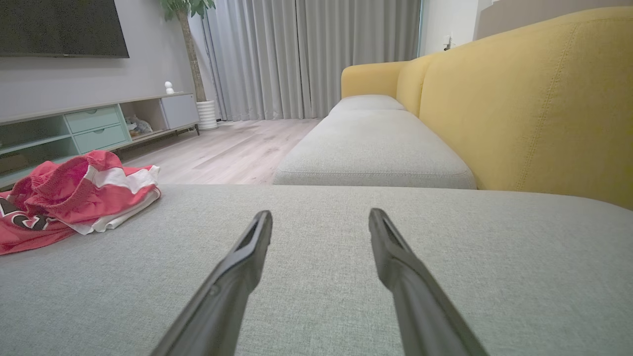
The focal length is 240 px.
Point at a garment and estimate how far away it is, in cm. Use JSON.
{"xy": [74, 195], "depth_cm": 33.5}
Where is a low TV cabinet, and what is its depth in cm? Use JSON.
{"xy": [94, 125], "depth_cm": 184.1}
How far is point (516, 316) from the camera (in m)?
0.20
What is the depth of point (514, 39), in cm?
58.0
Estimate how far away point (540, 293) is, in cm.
21.5
